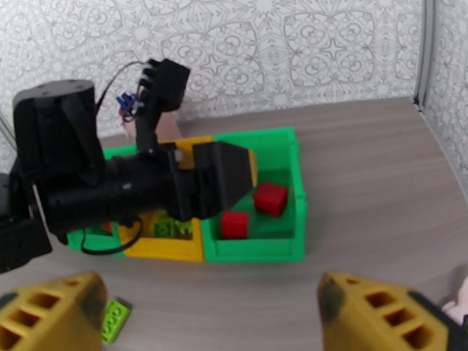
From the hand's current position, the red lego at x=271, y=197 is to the right.
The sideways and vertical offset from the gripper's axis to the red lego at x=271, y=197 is 7.4cm to the right and 12.7cm down.
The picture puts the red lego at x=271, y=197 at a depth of 35.5cm.
